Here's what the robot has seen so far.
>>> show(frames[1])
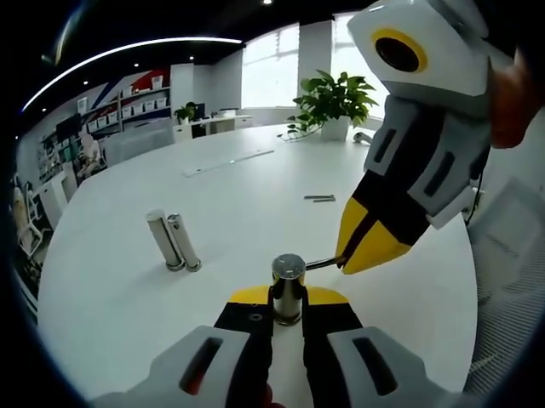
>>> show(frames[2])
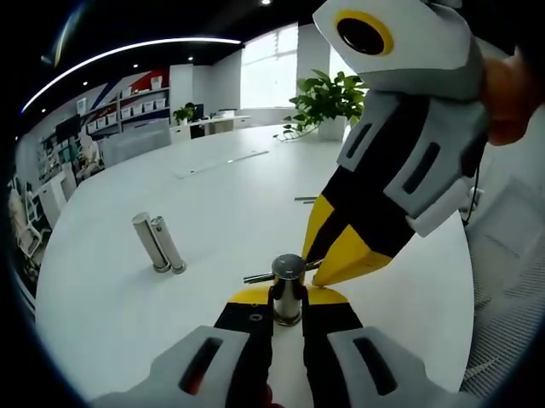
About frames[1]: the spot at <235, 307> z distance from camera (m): 0.077
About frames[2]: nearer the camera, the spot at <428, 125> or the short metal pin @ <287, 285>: spot at <428, 125>
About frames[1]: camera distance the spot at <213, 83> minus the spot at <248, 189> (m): 3.838
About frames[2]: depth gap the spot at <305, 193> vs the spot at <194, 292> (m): 0.175
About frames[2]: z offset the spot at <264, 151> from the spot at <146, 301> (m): 0.435
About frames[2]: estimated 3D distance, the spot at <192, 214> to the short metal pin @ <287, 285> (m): 0.210
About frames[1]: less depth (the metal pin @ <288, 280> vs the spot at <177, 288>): metal pin @ <288, 280>
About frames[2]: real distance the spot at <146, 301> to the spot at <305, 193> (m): 0.284
